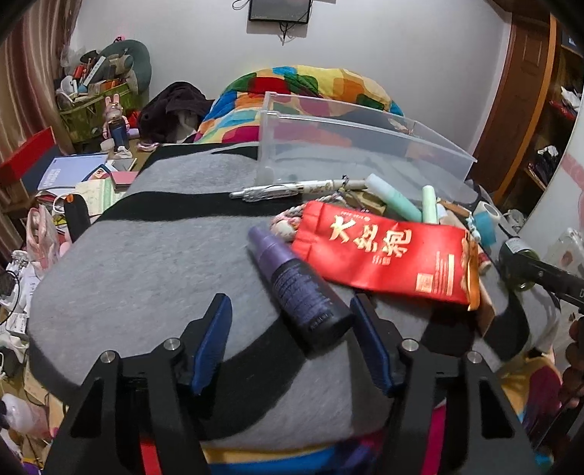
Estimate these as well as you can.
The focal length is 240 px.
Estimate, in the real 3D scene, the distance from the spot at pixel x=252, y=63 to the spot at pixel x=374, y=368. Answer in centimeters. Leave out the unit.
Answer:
182.4
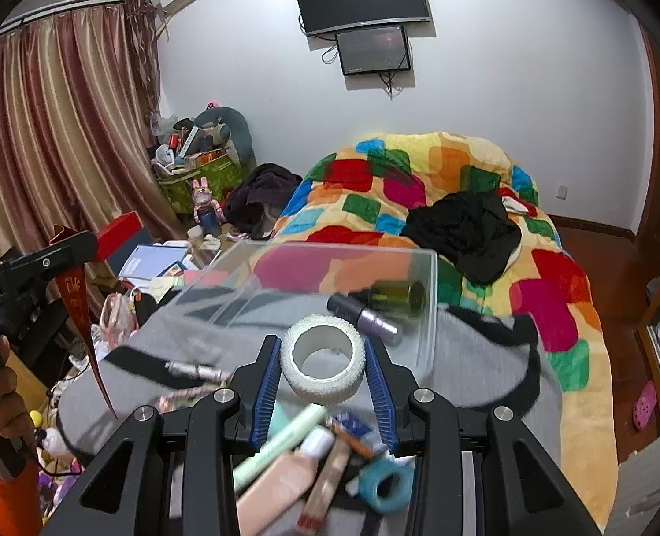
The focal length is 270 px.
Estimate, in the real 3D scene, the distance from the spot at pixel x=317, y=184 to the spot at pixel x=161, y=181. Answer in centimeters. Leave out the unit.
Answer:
148.5
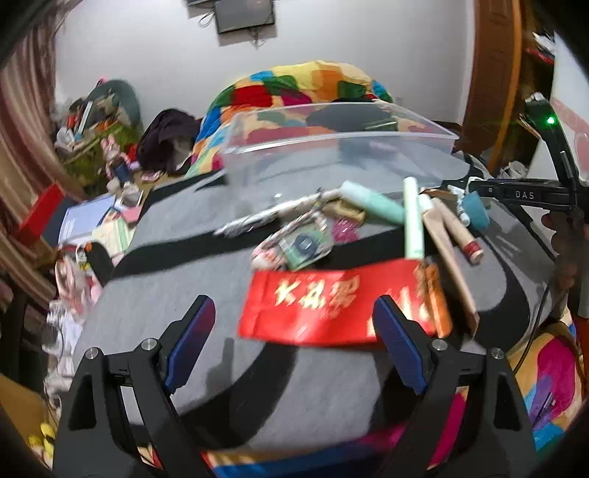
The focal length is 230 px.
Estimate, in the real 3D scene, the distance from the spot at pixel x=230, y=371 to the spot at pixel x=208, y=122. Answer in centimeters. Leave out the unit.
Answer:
82.0
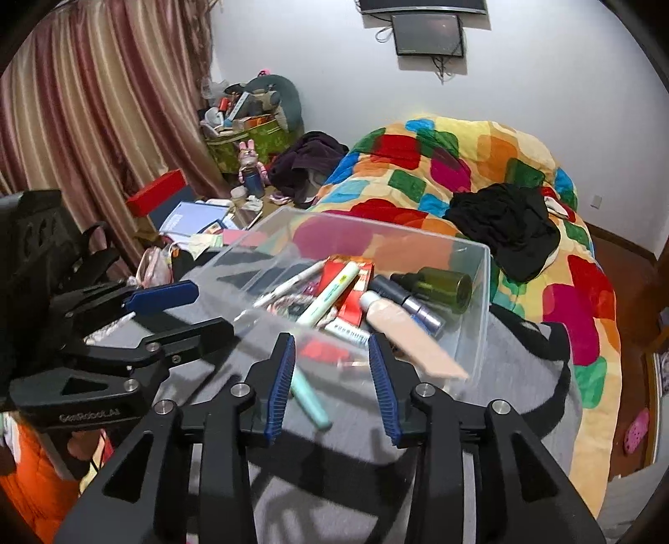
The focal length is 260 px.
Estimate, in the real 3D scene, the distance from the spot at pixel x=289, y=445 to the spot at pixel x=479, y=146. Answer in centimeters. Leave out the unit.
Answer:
85.0
